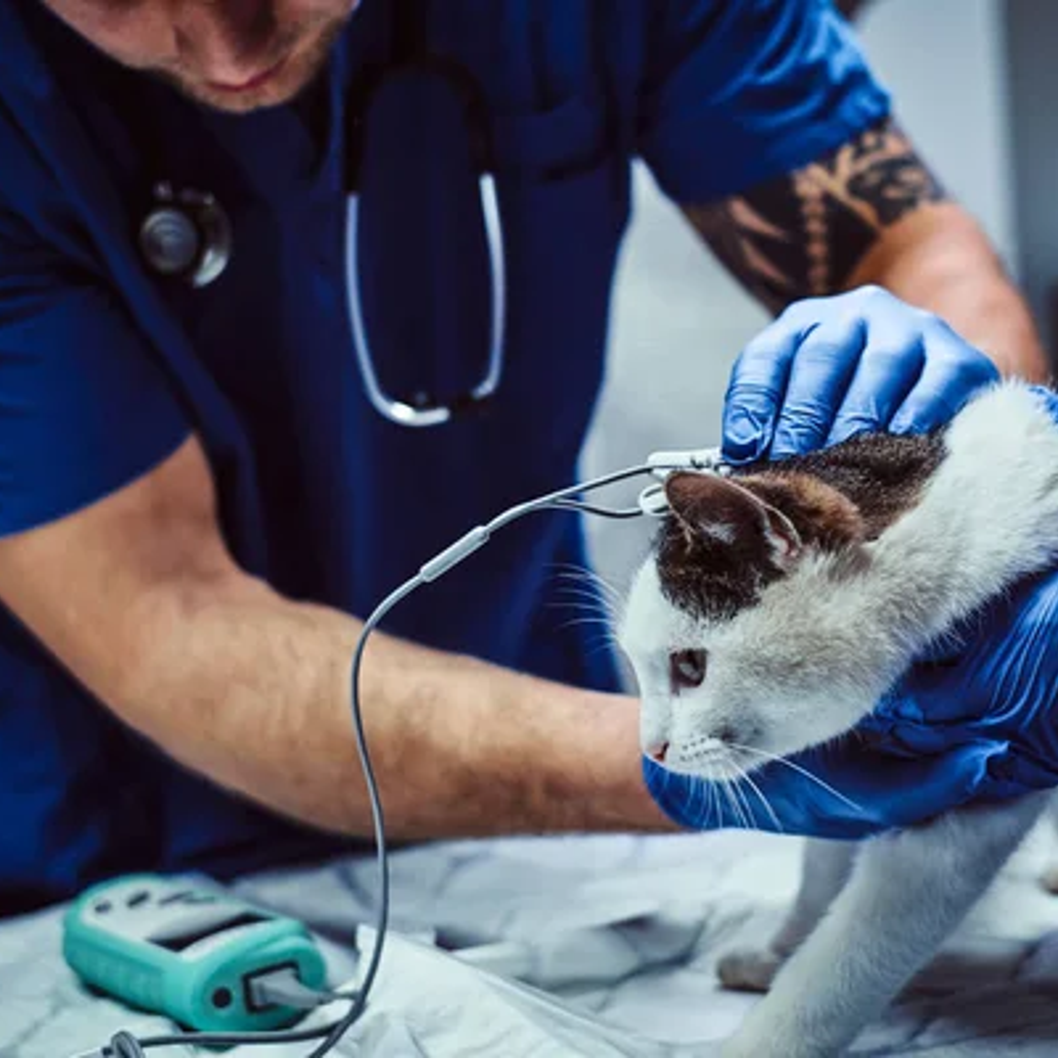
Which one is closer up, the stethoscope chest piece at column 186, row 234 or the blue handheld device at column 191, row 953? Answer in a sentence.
In the depth comparison of the stethoscope chest piece at column 186, row 234 and the blue handheld device at column 191, row 953, the closer one is the blue handheld device.
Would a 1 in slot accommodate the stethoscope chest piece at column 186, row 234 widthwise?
No.
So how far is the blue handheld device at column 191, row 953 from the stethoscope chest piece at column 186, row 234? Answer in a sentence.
As the crow flies, the blue handheld device at column 191, row 953 to the stethoscope chest piece at column 186, row 234 is 323 mm.
